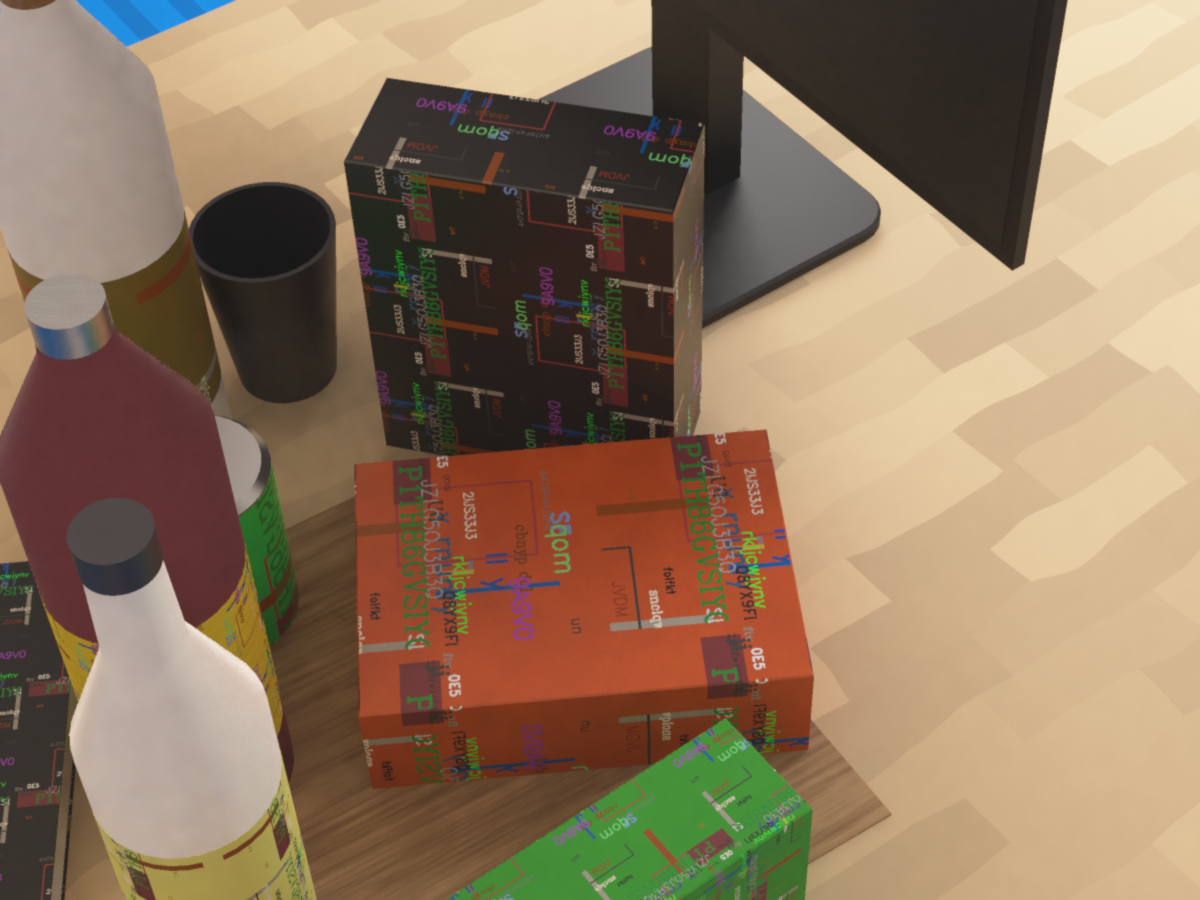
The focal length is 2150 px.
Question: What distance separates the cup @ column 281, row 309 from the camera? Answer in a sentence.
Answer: The cup @ column 281, row 309 sits about 112.7cm away.

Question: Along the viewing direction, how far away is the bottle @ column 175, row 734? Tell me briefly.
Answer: Maybe 78.6cm.

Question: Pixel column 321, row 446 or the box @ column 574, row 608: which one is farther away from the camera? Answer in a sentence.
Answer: Pixel column 321, row 446 is more distant.

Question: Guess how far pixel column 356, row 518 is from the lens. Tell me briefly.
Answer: Roughly 105.3cm from the viewpoint.

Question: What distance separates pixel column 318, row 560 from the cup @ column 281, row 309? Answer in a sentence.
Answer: My estimate is 13.3cm.

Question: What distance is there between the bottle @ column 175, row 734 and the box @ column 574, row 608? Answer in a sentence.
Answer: The distance is about 26.9cm.

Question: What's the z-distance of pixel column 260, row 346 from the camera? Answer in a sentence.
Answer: I'd estimate 115.1cm.

